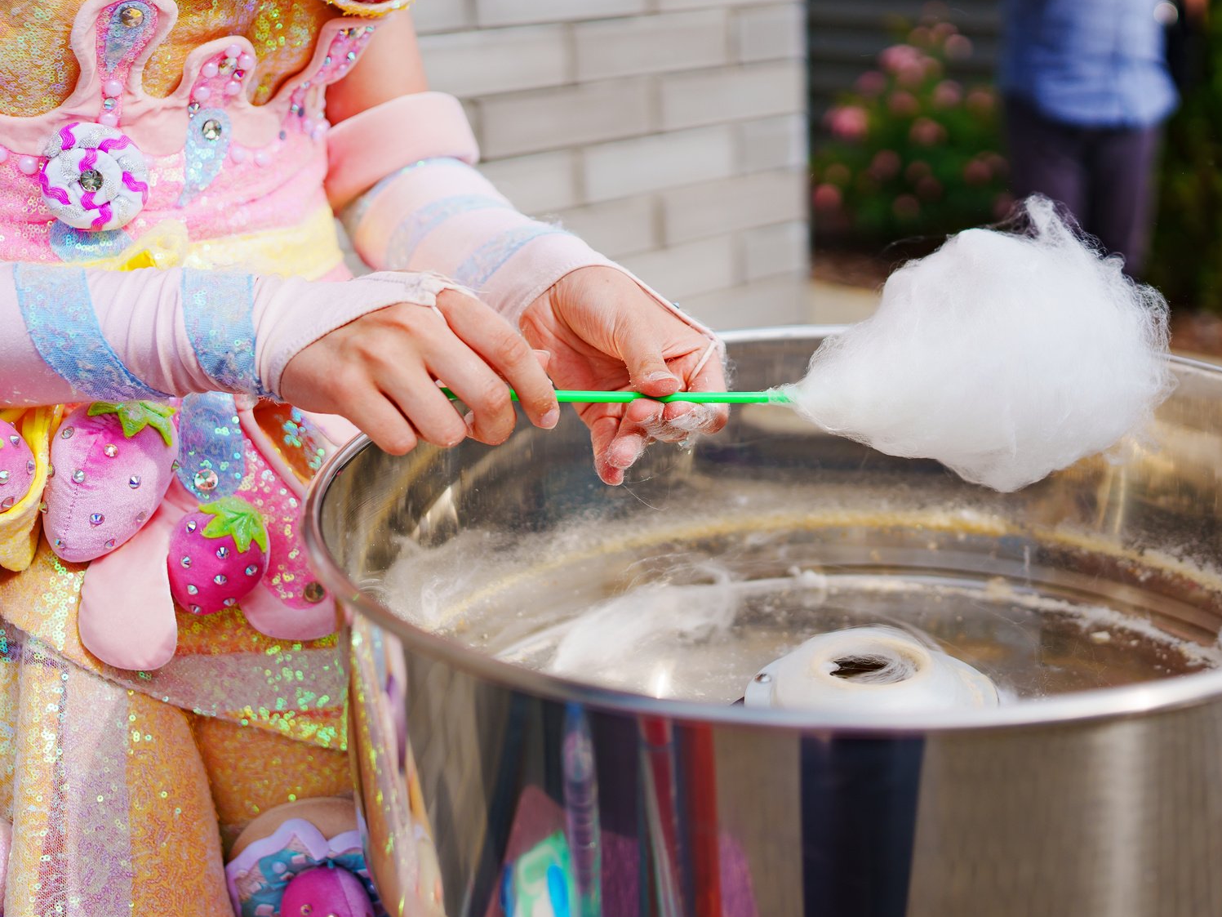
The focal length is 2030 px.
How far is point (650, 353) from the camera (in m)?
1.05
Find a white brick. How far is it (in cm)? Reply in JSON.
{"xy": [566, 117], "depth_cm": 209.5}
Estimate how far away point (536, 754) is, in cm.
82.3
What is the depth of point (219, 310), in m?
0.96
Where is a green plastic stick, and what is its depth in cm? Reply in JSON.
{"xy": [657, 398], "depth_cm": 102.7}
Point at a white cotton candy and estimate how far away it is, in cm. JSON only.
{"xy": [997, 357], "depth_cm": 99.2}
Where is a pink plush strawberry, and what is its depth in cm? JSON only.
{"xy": [106, 476], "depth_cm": 102.1}
